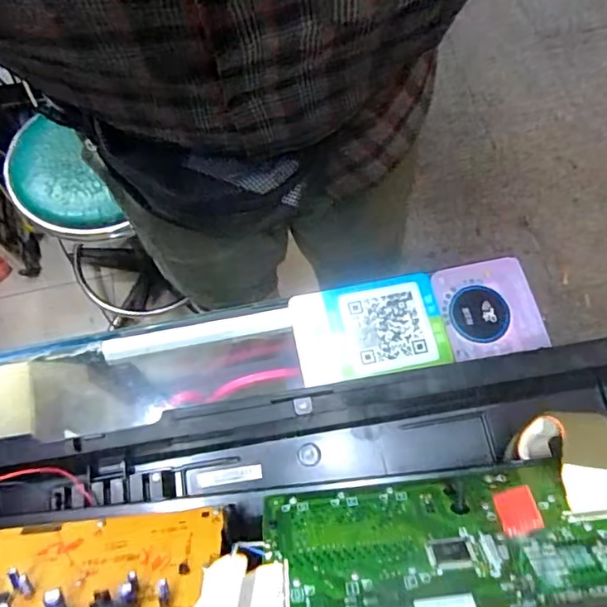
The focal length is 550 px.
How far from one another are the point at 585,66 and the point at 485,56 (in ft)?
1.061

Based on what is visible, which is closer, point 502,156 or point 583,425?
point 583,425

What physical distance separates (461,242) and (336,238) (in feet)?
3.033

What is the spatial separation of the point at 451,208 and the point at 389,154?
1.076 m

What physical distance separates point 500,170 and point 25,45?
1.608 m

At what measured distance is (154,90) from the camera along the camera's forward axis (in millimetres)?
345

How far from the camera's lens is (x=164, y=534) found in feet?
1.135

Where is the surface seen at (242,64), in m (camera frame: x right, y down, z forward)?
(-0.034, -0.136, 0.313)

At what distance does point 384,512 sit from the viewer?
354mm

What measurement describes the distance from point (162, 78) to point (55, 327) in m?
1.256

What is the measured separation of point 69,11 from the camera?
0.261 m

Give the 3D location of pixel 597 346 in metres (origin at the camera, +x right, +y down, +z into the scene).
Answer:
(0.214, 0.032, 0.401)

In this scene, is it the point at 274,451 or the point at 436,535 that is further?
the point at 274,451

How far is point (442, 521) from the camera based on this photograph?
1.123ft

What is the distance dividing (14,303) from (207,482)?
1.224 m

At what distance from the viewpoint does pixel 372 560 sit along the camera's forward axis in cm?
31.9

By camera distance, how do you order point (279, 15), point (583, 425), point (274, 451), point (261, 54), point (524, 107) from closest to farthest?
point (279, 15) < point (261, 54) < point (583, 425) < point (274, 451) < point (524, 107)

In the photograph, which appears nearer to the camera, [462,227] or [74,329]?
[74,329]

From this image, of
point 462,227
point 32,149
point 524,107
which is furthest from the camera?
point 524,107

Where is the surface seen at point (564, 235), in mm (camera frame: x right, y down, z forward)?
(750, -196, 1585)

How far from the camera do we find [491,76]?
181.8cm

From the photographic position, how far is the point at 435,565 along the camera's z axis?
311 millimetres

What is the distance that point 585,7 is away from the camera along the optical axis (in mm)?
1905
